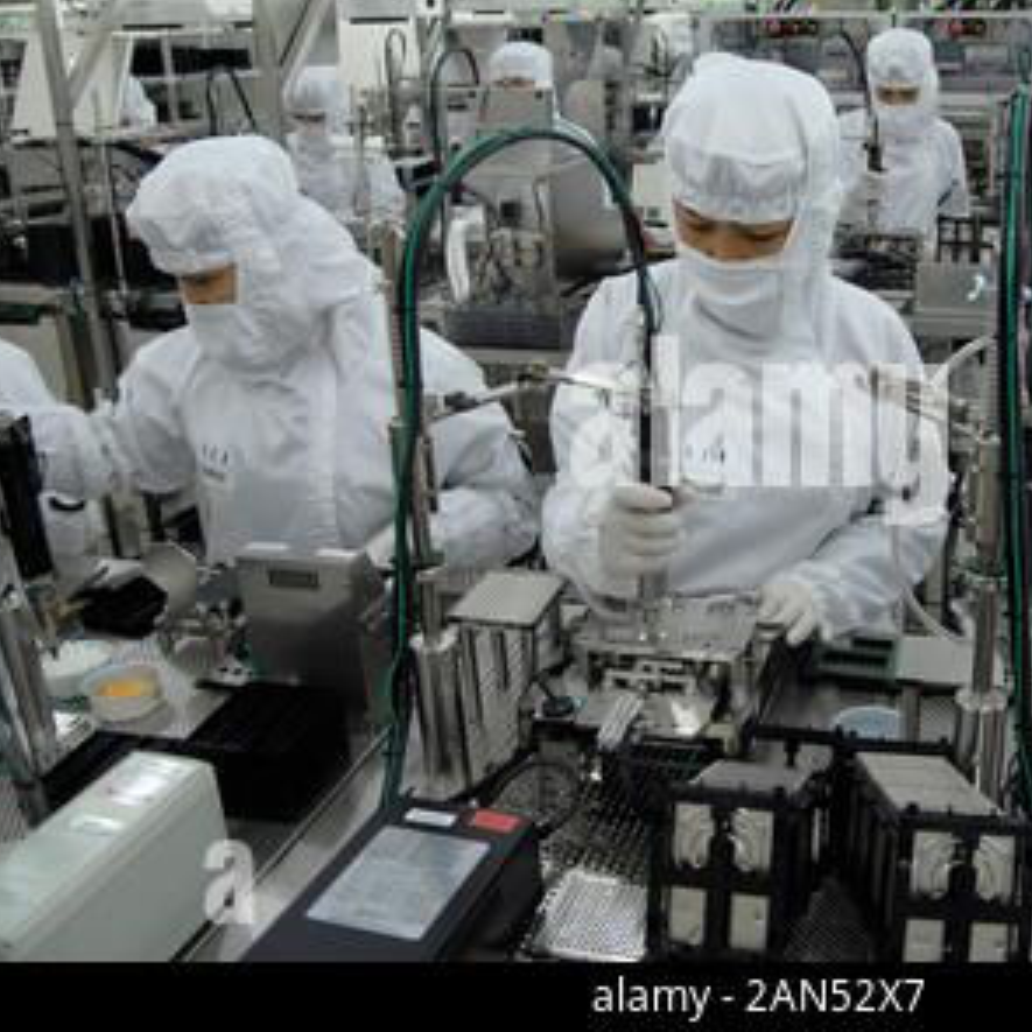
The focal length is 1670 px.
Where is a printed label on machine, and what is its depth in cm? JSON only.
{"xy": [400, 883], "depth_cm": 136.3}
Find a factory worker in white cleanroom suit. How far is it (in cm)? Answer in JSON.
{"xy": [753, 390], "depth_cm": 213.3}
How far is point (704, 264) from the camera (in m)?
2.038
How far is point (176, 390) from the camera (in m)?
2.337
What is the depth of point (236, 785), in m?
1.614
